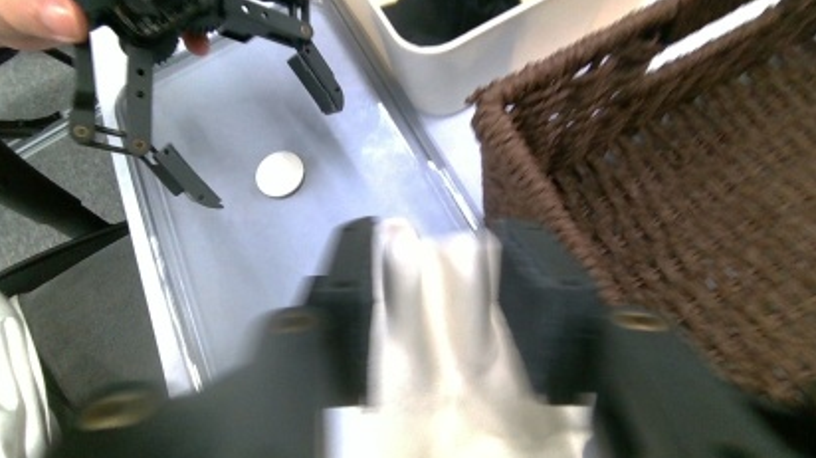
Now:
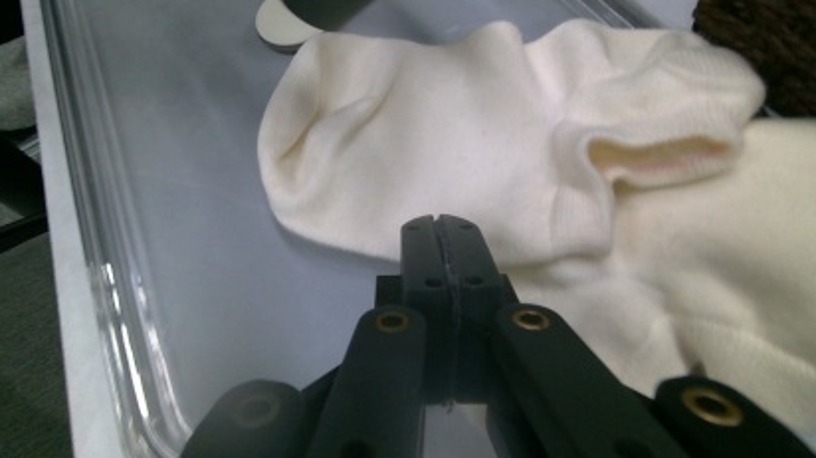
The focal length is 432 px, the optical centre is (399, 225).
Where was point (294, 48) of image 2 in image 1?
[283, 198]
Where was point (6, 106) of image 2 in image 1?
[23, 93]
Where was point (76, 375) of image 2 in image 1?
[171, 379]
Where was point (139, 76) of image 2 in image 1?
[188, 202]
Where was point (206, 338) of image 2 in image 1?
[234, 363]
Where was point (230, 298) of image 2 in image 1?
[245, 344]
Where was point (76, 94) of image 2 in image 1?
[151, 211]
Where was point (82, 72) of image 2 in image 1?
[153, 195]
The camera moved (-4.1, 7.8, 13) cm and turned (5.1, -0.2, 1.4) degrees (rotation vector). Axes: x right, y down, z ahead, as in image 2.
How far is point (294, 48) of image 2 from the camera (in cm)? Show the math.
Same point in image 1: (283, 198)
Lens distortion: small
Without the rotation = (283, 198) rotated by (-5.1, 0.2, -1.4) degrees = (285, 239)
Disparity in y = 239 − 48 = 191 px
Pixels from centre = 239 − 225 = 14 px
Depth = (focal length × move down − pixels from centre × move ahead) / disparity = (432 × 7.8 − 14 × 13) / 191 = (3369.6 − 182) / 191 = 3187.6 / 191 = 16.7 cm
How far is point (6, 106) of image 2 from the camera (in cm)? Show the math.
Same point in image 1: (23, 93)
Lens distortion: small
Without the rotation = (23, 93) rotated by (-5.1, 0.2, -1.4) degrees = (31, 143)
Disparity in y = 143 − 106 = 37 px
Pixels from centre = 143 − 225 = -82 px
Depth = (focal length × move down − pixels from centre × move ahead) / disparity = (432 × 7.8 − (-82) × 13) / 37 = (3369.6 − (-1066)) / 37 = 4435.6 / 37 = 119.9 cm
